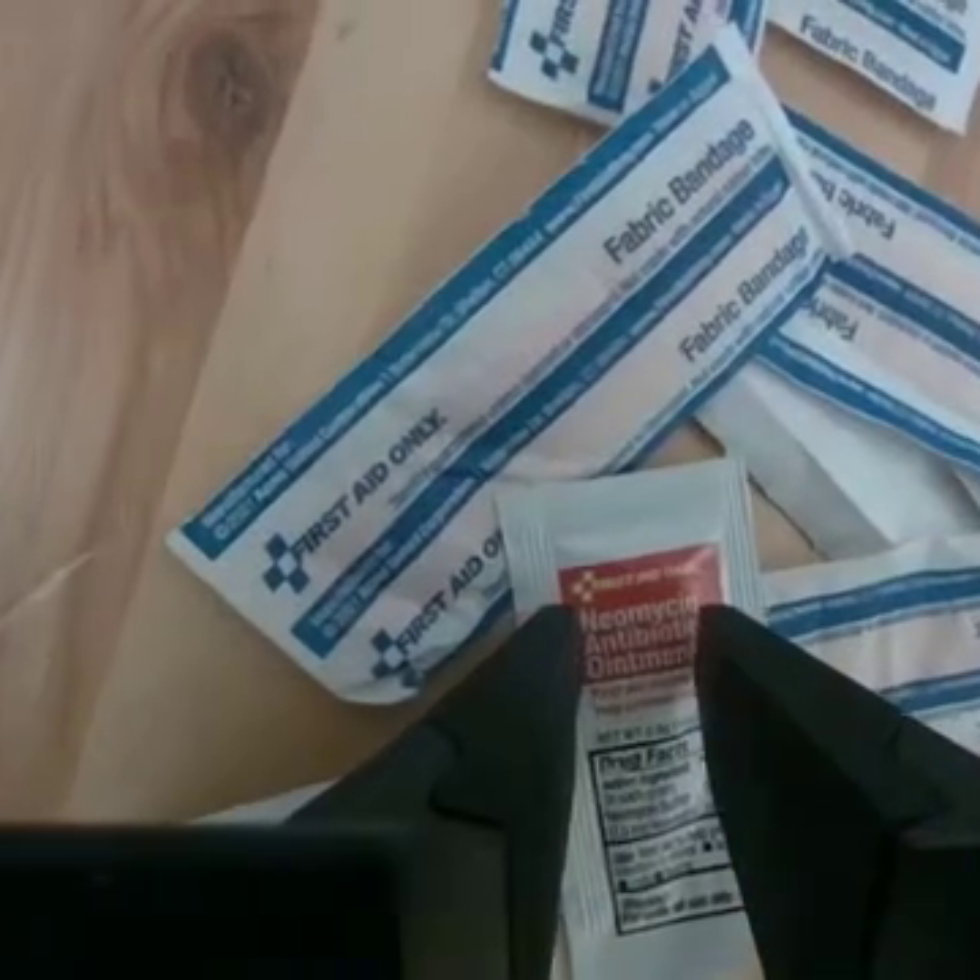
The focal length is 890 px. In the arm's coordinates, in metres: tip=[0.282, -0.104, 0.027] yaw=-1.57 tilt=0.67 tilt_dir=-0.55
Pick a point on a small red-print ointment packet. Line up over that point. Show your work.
Small red-print ointment packet: at (632, 679)
Spot straight below the gripper: (639, 652)
Gap right in the picture: about -0.001 m
Gap up in the picture: about -0.003 m
Picture right, in the arm's axes = (cos(yaw), sin(yaw)) = (cos(-1.57), sin(-1.57)) = (0.001, -1.000)
Picture up, in the arm's axes = (-sin(yaw), cos(yaw)) = (1.000, 0.001)
Move = gap right * picture right + gap up * picture up = -0.001 * (0.001, -1.000) + (-0.003) * (1.000, 0.001) = (-0.003, 0.001) m
Target = tip + move = (0.282, -0.104) + (-0.003, 0.001) = (0.279, -0.103) m
Length of the move = sqrt((-0.003)^2 + 0.001^2) = 0.003 m
Already lined up (within 0.02 m)? 0.003 < 0.02, so yes
